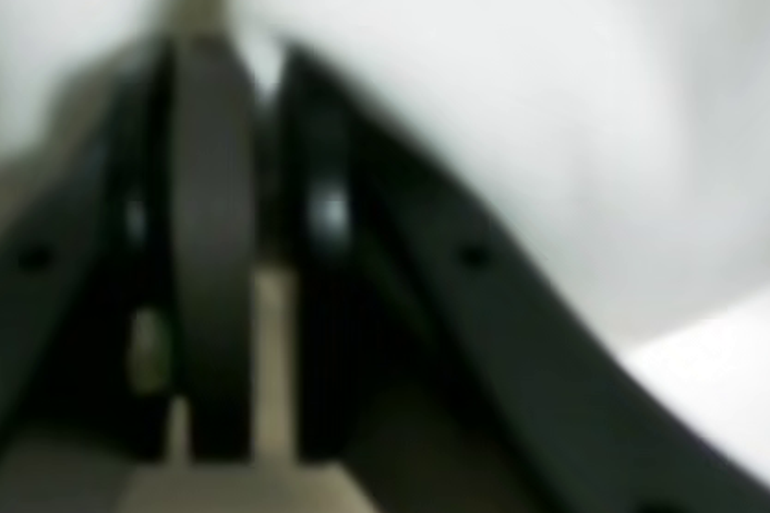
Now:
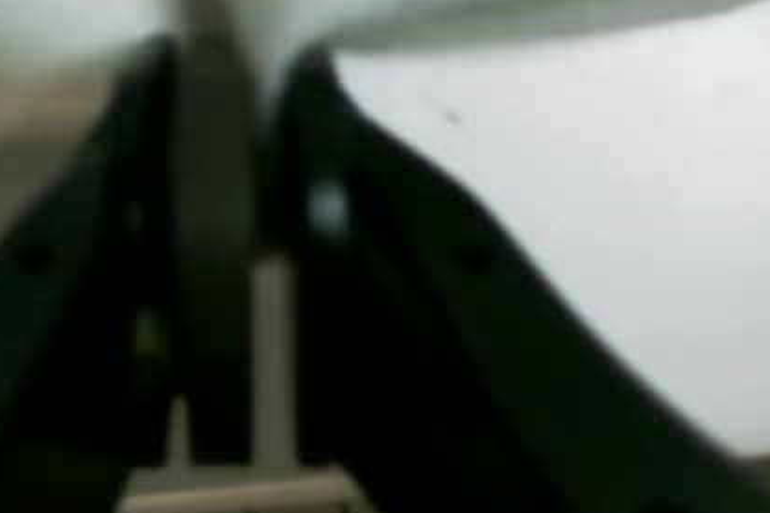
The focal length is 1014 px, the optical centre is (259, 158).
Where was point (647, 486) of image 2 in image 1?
on the gripper
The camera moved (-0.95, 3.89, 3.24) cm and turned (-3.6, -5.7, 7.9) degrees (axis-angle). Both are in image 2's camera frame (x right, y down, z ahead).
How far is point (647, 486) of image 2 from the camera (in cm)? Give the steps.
In image 1: it moves with the camera, so can't triangulate
Depth: about 6.0 cm
